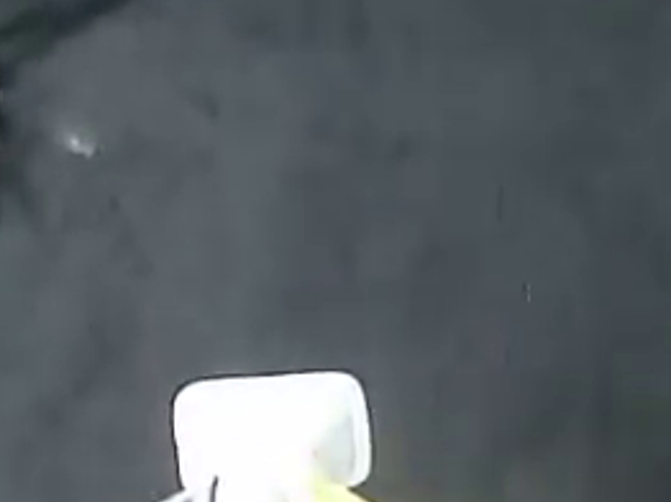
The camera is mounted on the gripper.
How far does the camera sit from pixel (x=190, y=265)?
Looking through the camera, pixel (x=190, y=265) is about 25.5 cm away.
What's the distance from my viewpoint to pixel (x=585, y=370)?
The distance between the camera and pixel (x=585, y=370) comes out to 23.5 cm.
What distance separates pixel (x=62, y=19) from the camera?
From the lens, pixel (x=62, y=19) is about 28.2 cm away.
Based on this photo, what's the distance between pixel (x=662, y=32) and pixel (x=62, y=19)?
A string stretched from pixel (x=662, y=32) to pixel (x=62, y=19) would measure 13.8 cm.
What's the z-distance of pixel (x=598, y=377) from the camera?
The z-distance from the camera to pixel (x=598, y=377) is 23.4 cm.
